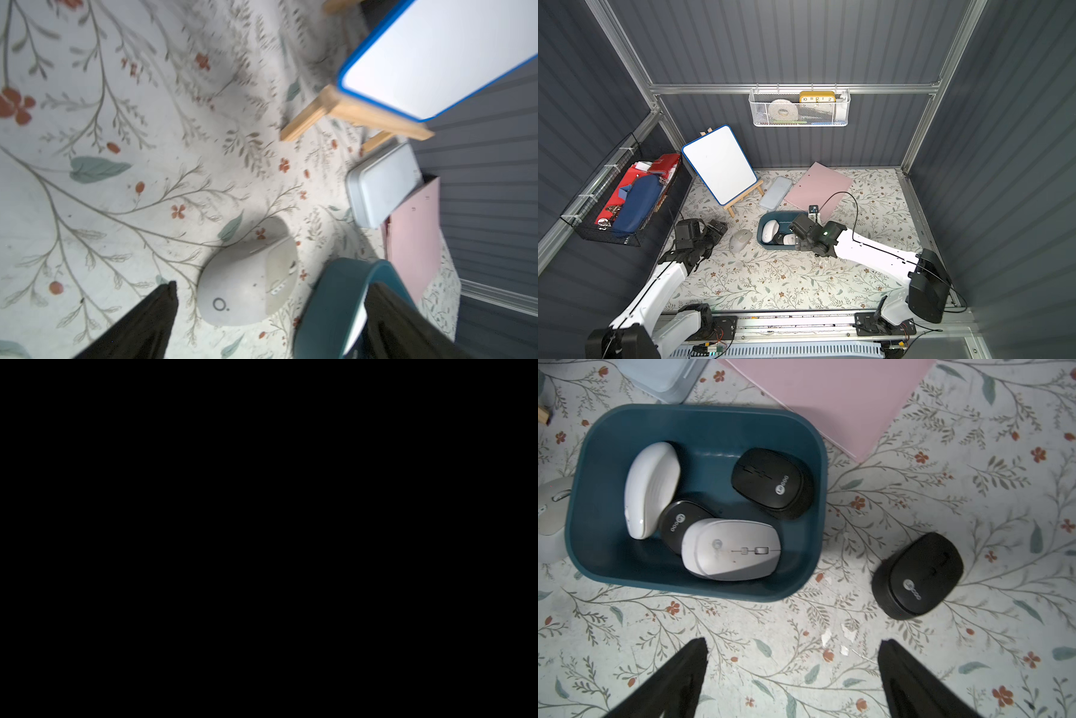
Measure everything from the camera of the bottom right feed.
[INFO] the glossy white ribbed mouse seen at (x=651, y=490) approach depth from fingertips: 148 millimetres
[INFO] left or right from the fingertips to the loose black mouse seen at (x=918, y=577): Right
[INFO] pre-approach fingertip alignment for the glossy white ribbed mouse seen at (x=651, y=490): Left 154 millimetres, then up 32 millimetres
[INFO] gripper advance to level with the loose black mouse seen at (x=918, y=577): 98 millimetres
